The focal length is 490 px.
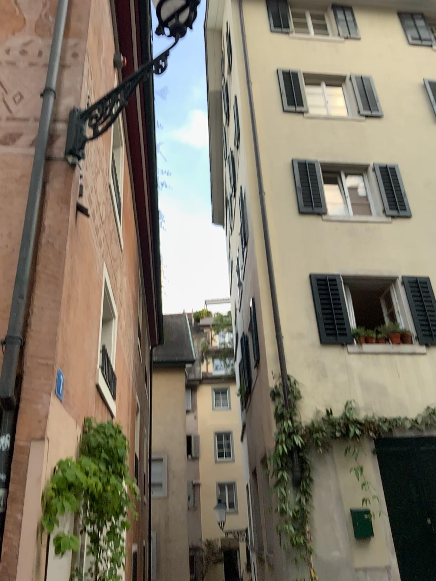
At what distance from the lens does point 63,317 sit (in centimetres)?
299

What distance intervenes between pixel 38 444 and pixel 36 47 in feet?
9.92

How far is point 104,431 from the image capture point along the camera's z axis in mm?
3809

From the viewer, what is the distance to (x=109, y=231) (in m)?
4.32

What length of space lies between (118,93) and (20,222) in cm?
108

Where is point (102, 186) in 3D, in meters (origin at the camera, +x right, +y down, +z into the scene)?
(-0.99, -0.87, 4.14)

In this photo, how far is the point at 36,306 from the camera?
9.06 feet

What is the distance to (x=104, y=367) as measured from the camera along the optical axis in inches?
160

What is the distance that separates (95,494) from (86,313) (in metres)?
1.38

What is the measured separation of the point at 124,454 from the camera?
157 inches

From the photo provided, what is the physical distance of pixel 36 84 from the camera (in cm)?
365

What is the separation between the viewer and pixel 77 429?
3.54 m

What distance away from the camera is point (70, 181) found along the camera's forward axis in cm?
334

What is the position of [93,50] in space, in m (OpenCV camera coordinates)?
(-1.01, -1.92, 3.92)

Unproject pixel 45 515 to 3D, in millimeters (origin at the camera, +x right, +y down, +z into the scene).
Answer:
(-976, 1273, 2744)
